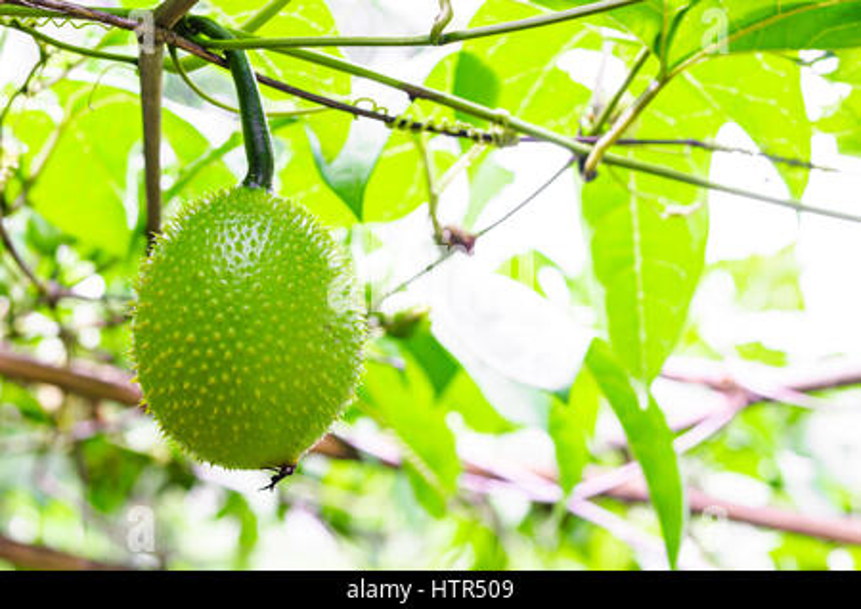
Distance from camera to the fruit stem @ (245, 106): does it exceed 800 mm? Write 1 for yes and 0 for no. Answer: 0
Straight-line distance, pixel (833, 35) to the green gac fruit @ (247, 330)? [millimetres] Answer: About 319 mm
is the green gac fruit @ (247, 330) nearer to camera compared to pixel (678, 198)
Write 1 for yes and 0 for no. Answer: 1
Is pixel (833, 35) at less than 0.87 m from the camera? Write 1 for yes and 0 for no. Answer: 1
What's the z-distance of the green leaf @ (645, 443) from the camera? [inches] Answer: About 30.3 in
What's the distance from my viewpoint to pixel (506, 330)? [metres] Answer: About 0.674 m
